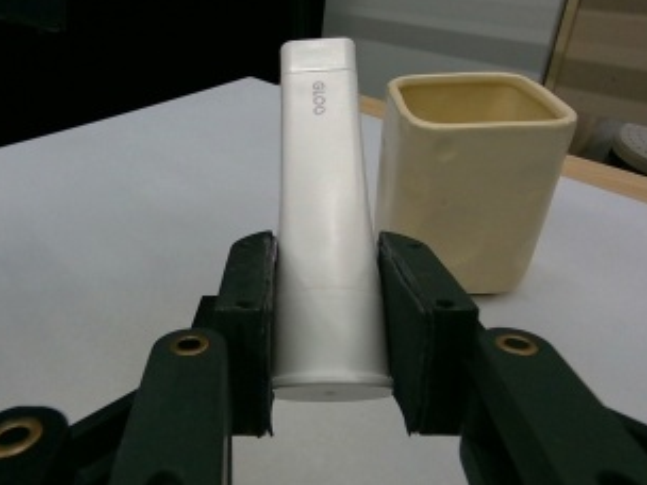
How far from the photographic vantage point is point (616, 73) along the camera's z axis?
1.282 meters

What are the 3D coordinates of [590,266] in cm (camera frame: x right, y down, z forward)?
(16.9, 1.6, 30.8)

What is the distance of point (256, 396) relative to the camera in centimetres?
6.6

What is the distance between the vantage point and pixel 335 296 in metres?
0.081

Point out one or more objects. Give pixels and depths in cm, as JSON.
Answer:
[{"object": "tube", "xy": [326, 228], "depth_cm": 8.8}, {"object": "cup", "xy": [473, 171], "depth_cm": 22.5}]

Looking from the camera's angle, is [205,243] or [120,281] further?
[205,243]

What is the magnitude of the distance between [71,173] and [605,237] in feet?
1.454

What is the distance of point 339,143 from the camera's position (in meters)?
0.098

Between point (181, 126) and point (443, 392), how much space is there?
1.640 feet

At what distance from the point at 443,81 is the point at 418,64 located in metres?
1.426

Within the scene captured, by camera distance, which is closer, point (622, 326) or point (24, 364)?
point (24, 364)

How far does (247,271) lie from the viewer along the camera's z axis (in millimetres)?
76

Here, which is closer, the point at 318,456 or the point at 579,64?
the point at 318,456

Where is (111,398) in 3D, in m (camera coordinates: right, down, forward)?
(-0.104, 0.077, 0.219)

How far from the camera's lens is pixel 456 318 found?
66 millimetres

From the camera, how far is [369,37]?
167.1cm

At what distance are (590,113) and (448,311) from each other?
1.542m

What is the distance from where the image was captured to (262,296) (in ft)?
0.220
